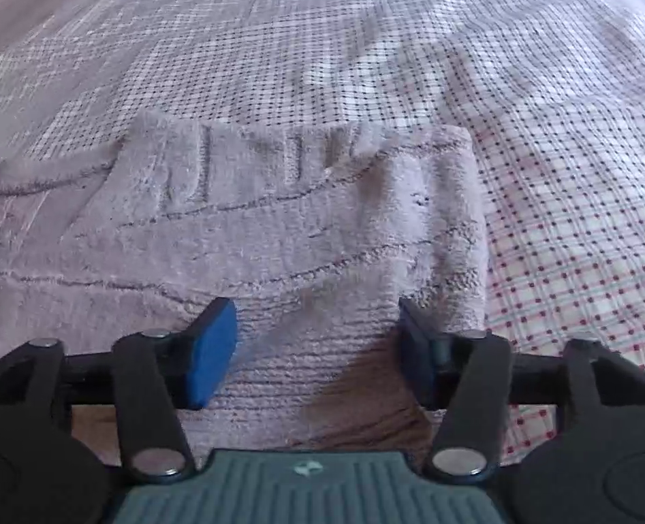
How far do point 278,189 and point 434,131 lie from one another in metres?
0.077

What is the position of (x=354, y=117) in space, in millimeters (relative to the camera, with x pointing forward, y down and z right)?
(275, -80, 18)

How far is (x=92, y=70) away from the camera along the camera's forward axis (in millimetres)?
384

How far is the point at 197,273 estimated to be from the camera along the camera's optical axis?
0.641 feet

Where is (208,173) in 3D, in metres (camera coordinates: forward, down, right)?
(0.246, -0.043, -0.057)

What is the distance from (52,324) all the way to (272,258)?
0.298 ft

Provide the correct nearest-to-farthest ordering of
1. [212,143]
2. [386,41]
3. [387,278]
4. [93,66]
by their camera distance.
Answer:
[387,278], [212,143], [386,41], [93,66]

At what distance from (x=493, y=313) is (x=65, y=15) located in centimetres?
65.6

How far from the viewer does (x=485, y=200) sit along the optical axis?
0.209 m

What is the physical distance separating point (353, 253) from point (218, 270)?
0.052 metres

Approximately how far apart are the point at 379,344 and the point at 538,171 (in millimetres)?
119

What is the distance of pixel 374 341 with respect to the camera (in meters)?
0.152

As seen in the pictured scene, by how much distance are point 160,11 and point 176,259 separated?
392mm

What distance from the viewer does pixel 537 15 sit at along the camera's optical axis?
319 millimetres

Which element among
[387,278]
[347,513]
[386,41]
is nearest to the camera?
[347,513]

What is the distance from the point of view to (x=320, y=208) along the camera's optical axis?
211 millimetres

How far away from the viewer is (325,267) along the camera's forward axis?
187 millimetres

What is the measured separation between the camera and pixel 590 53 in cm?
28.1

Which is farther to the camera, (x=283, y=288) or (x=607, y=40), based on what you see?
(x=607, y=40)

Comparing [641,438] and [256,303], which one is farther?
[256,303]

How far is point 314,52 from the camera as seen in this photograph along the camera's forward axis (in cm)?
33.6

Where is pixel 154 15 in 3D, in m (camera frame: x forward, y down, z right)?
(0.466, -0.254, -0.177)

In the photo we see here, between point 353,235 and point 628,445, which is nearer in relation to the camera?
point 628,445
